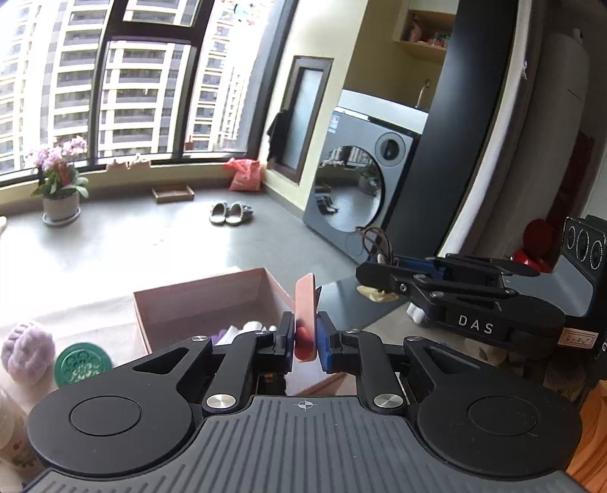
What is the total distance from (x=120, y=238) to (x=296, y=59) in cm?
172.1

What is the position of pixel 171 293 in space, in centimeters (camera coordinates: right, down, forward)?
(-16.6, 5.3, 31.8)

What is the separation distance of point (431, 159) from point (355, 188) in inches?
18.99

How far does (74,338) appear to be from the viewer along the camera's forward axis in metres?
0.255

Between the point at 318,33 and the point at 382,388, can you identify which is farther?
the point at 318,33

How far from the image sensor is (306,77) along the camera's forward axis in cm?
176.1

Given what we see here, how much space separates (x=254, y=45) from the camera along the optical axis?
177.8 cm

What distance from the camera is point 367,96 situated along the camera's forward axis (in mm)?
1405

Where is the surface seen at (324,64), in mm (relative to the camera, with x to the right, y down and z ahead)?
(122, -1253, 1612)

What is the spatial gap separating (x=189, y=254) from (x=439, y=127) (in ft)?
4.430

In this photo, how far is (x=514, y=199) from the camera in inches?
42.57

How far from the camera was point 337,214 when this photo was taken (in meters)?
1.689

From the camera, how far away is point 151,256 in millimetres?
1232

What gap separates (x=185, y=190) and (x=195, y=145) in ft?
1.315

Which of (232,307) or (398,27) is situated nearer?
(232,307)

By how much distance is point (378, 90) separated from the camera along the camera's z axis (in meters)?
1.683

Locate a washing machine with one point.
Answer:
(360,190)

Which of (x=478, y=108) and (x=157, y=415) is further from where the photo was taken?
(x=478, y=108)
